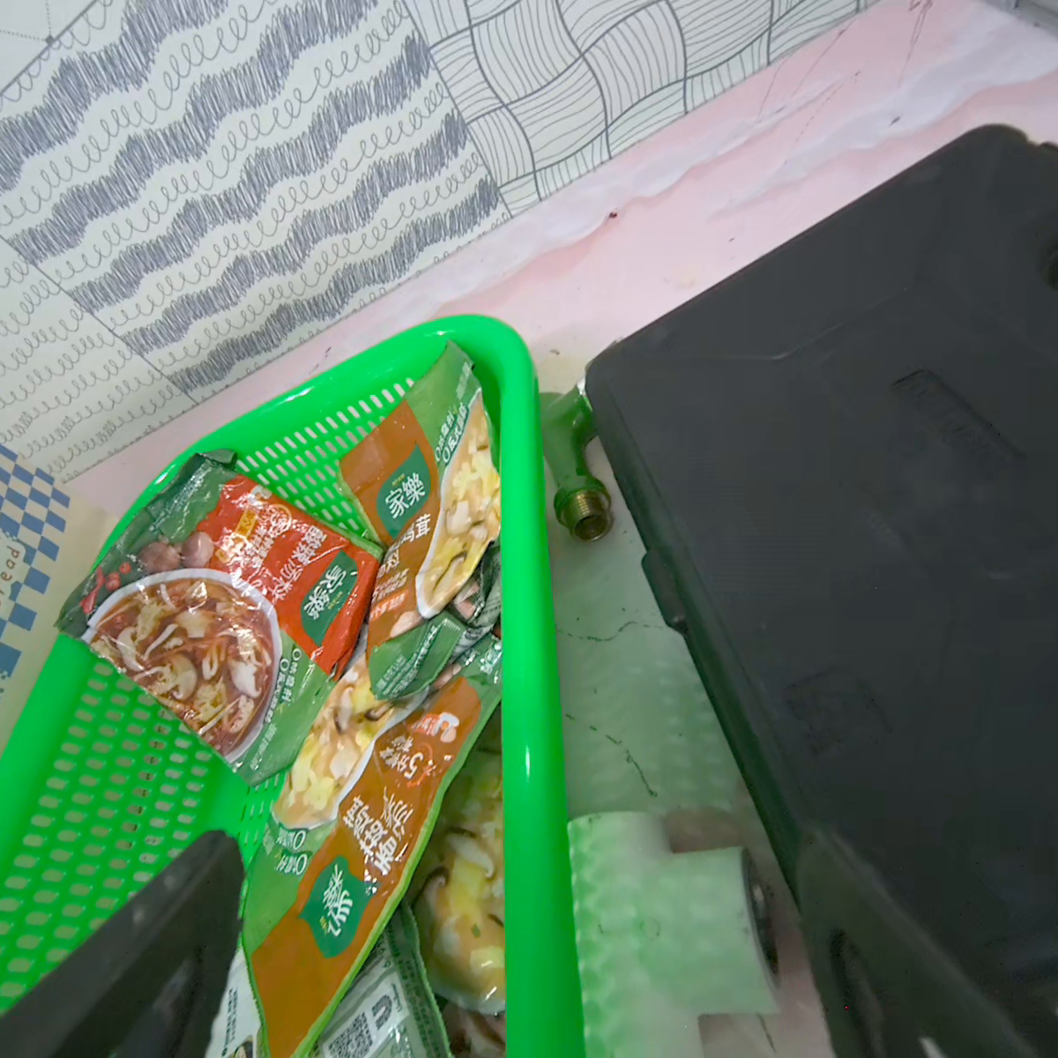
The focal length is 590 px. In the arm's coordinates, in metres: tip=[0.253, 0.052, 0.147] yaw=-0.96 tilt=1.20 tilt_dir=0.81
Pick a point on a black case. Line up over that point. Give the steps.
Black case: pixel (1009, 575)
Spot straight below the gripper: (677, 932)
Gap right in the picture ≈ 0.102 m
Gap up in the picture ≈ 0.063 m
Picture right, in the arm's axes = (cos(yaw), sin(yaw)) = (cos(-0.96), sin(-0.96)) = (0.574, -0.819)
Picture up, in the arm's axes = (-sin(yaw), cos(yaw)) = (0.819, 0.574)
Move = gap right * picture right + gap up * picture up = 0.102 * (0.574, -0.819) + 0.063 * (0.819, 0.574) = (0.110, -0.047) m
Target = tip + move = (0.253, 0.052) + (0.110, -0.047) = (0.363, 0.005) m
Length of the move = sqrt(0.110^2 + (-0.047)^2) = 0.120 m
Lined up before moving (within 0.02 m)? 0.120 >= 0.02, so no
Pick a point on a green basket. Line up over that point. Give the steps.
Green basket: pixel (110, 787)
Spot straight below the gripper: (677, 932)
Gap right in the picture ≈ -0.255 m
Gap up in the picture ≈ 0.063 m
Picture right, in the arm's axes = (cos(yaw), sin(yaw)) = (cos(-0.96), sin(-0.96)) = (0.574, -0.819)
Picture up, in the arm's axes = (-sin(yaw), cos(yaw)) = (0.819, 0.574)
Move = gap right * picture right + gap up * picture up = -0.255 * (0.574, -0.819) + 0.063 * (0.819, 0.574) = (-0.095, 0.245) m
Target = tip + move = (0.253, 0.052) + (-0.095, 0.245) = (0.158, 0.297) m
Length of the move = sqrt((-0.095)^2 + 0.245^2) = 0.263 m
Lined up before moving (within 0.02 m)? 0.263 >= 0.02, so no
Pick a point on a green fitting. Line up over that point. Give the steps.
Green fitting: pixel (569, 420)
Spot straight below the gripper: (677, 932)
Gap right in the picture ≈ -0.023 m
Gap up in the picture ≈ 0.218 m
Picture right, in the arm's axes = (cos(yaw), sin(yaw)) = (cos(-0.96), sin(-0.96)) = (0.574, -0.819)
Picture up, in the arm's axes = (-sin(yaw), cos(yaw)) = (0.819, 0.574)
Move = gap right * picture right + gap up * picture up = -0.023 * (0.574, -0.819) + 0.218 * (0.819, 0.574) = (0.165, 0.144) m
Target = tip + move = (0.253, 0.052) + (0.165, 0.144) = (0.418, 0.196) m
Length of the move = sqrt(0.165^2 + 0.144^2) = 0.219 m
Lined up before moving (within 0.02 m)? 0.219 >= 0.02, so no
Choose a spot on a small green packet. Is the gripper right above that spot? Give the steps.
Small green packet: pixel (422, 482)
Spot straight below the gripper: (677, 932)
Gap right in the picture ≈ -0.096 m
Gap up in the picture ≈ 0.185 m
Picture right, in the arm's axes = (cos(yaw), sin(yaw)) = (cos(-0.96), sin(-0.96)) = (0.574, -0.819)
Picture up, in the arm's axes = (-sin(yaw), cos(yaw)) = (0.819, 0.574)
Move = gap right * picture right + gap up * picture up = -0.096 * (0.574, -0.819) + 0.185 * (0.819, 0.574) = (0.096, 0.185) m
Target = tip + move = (0.253, 0.052) + (0.096, 0.185) = (0.349, 0.237) m
Length of the move = sqrt(0.096^2 + 0.185^2) = 0.208 m
Lined up (within 0.02 m)? 0.208 >= 0.02, so no
